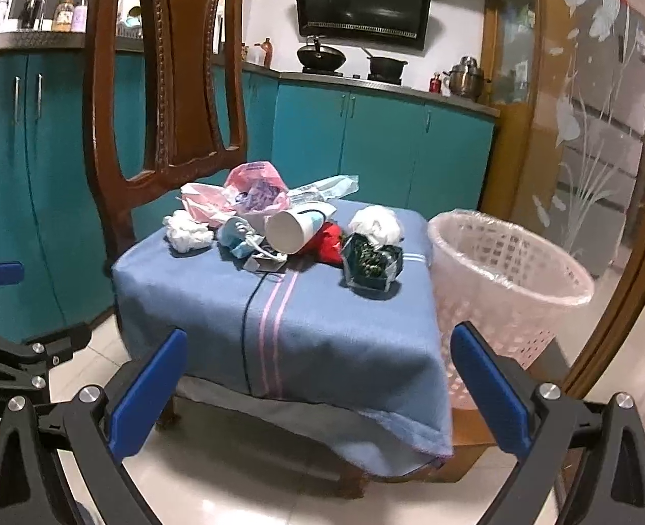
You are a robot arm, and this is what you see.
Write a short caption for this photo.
Robot grippers face a pile of litter on a cloth-covered chair beside a lined bin.
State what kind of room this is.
It is a kitchen with a pale, shiny tiled floor.
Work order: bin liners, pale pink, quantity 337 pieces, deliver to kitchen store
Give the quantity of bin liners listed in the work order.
337 pieces
Is the white wad located at (376, 221) at less than 0.3 meters from the camera? (yes/no)
no
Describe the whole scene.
A wooden chair draped with a blue cloth holds a pile of crumpled wrappers, wads and a paper cup. A lined, perforated bin stands to its right, and two black gripper arms with blue pads reach in from the lower corners. Behind them are teal kitchen cabinets with pans and other items on the counter.
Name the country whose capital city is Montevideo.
Uruguay
